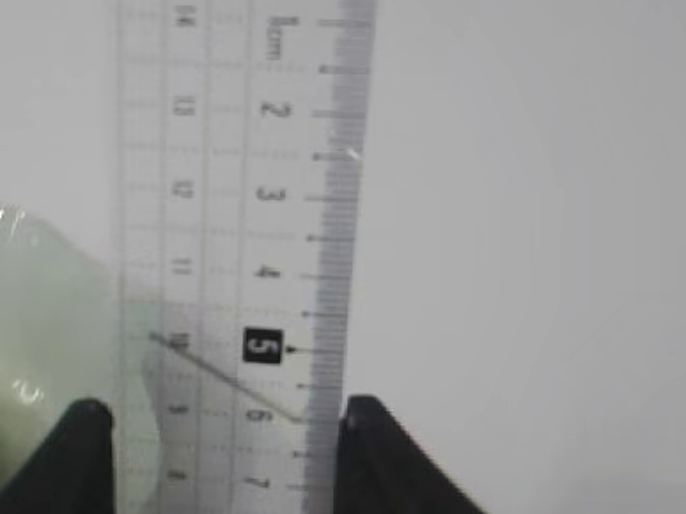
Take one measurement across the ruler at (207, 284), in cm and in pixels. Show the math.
Actual span ≈ 2.9 cm
Edge pixels: (122, 283), (350, 286)
Apparent span = sqrt((350 - 122)^2 + (286 - 283)^2) = 228 px
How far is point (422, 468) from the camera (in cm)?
9.6
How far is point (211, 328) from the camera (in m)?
0.11
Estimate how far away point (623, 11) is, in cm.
64.8
